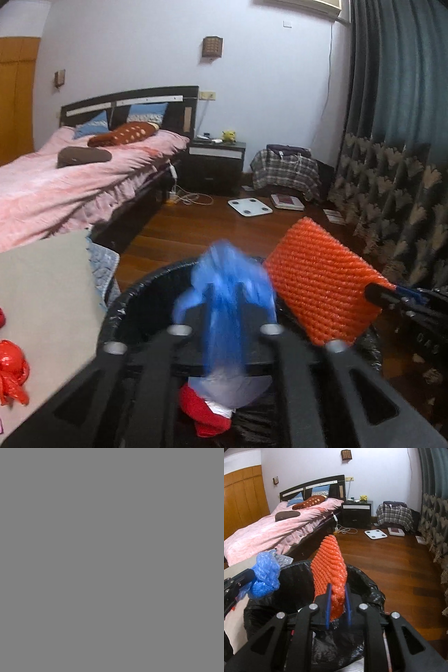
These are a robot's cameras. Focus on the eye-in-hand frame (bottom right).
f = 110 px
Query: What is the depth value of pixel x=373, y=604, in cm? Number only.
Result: 18.5
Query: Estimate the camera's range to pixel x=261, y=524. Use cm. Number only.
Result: 122.0
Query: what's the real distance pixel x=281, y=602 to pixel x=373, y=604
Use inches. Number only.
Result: 10.9
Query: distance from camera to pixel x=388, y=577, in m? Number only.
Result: 0.866
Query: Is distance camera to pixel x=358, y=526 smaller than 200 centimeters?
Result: Yes
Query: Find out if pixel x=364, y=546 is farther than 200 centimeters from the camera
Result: No
